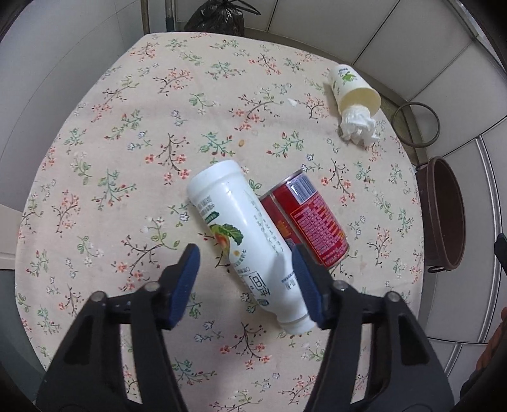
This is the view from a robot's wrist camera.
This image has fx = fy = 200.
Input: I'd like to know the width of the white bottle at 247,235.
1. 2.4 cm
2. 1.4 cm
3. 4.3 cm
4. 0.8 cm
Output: 3
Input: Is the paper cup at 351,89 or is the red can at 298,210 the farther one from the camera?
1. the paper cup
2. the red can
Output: 1
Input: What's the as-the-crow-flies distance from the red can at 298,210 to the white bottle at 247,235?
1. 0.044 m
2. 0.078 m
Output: 1
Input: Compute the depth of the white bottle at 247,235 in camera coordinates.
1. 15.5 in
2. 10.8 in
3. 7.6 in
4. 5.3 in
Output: 4
